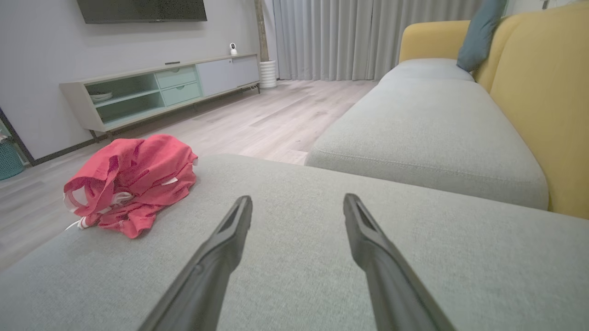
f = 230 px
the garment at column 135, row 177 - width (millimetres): 138
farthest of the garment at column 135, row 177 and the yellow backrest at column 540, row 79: yellow backrest
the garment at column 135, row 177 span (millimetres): 218
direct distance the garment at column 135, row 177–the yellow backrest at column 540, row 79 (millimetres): 1048
